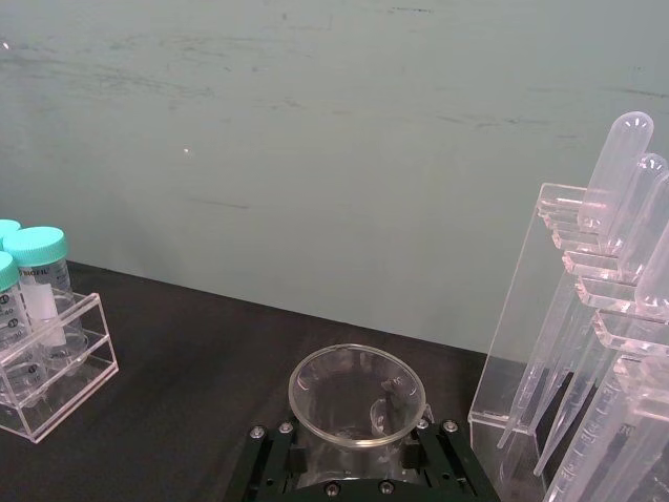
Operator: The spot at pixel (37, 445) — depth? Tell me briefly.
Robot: In this image, the depth of the spot at pixel (37, 445) is roughly 27.2 centimeters.
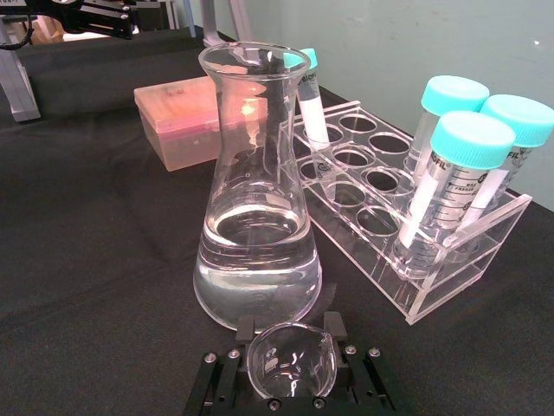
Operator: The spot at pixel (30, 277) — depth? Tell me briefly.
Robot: In this image, the depth of the spot at pixel (30, 277) is roughly 23.6 centimeters.
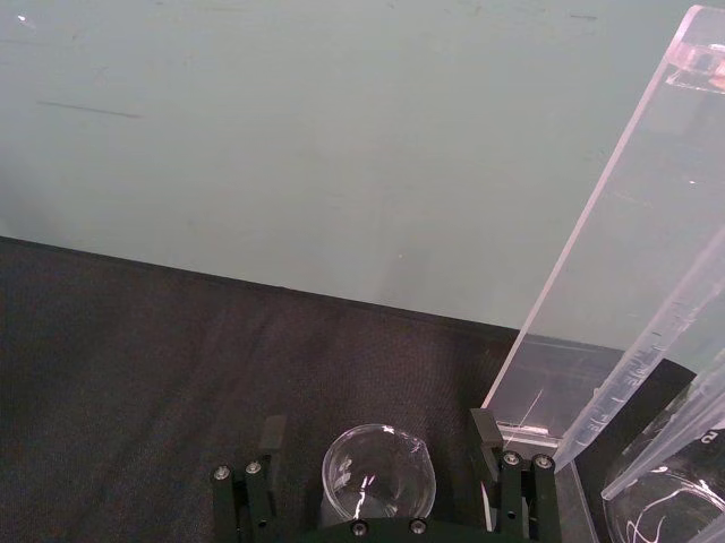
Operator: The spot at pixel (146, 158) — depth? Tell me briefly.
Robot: In this image, the depth of the spot at pixel (146, 158) is roughly 53.0 centimeters.
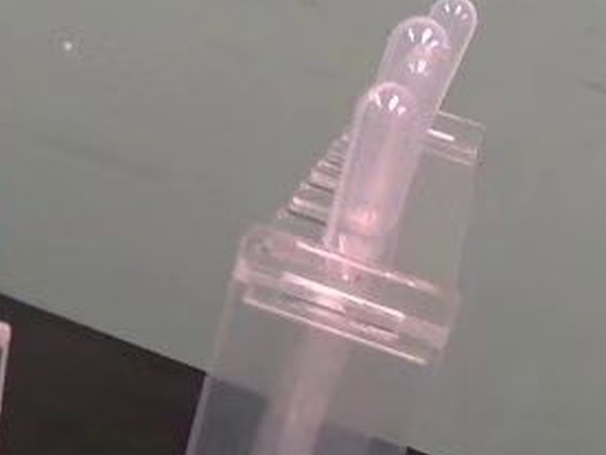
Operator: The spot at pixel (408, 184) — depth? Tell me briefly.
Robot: In this image, the depth of the spot at pixel (408, 184) is roughly 19.1 centimeters.
